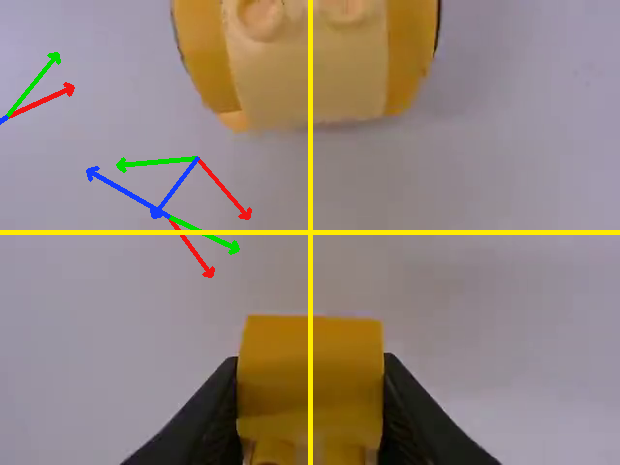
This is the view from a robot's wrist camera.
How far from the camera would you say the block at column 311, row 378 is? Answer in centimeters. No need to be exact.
8 centimetres.
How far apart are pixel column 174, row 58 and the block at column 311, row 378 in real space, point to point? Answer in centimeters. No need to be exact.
10 centimetres.
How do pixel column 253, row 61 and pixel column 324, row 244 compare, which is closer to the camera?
Pixel column 253, row 61.
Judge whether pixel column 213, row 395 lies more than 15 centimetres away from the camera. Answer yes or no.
No.
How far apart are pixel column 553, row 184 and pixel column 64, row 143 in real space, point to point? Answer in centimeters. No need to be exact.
16 centimetres.
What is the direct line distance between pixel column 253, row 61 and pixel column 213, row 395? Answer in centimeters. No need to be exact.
7 centimetres.
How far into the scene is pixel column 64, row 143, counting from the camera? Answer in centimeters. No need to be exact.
12 centimetres.
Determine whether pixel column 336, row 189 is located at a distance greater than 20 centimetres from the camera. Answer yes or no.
No.
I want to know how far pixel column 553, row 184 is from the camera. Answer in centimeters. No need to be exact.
12 centimetres.
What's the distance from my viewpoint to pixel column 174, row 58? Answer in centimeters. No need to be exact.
11 centimetres.
